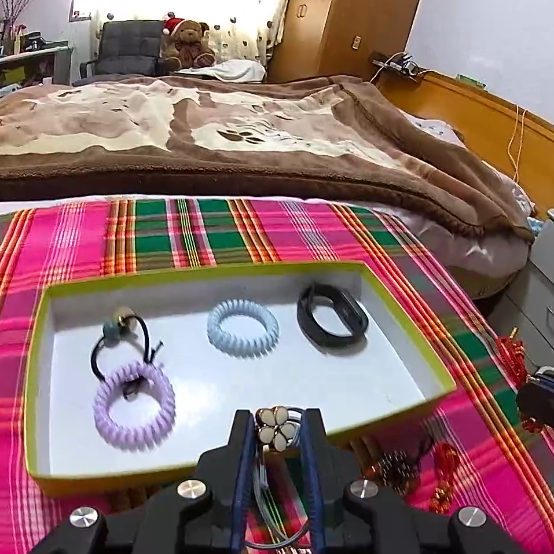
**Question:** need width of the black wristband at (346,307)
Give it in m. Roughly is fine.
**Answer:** 0.06 m

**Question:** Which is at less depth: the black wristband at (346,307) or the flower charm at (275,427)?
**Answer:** the flower charm

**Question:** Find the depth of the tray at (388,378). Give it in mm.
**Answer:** 275 mm

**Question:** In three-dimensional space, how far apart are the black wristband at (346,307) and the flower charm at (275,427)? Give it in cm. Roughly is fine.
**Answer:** 20 cm

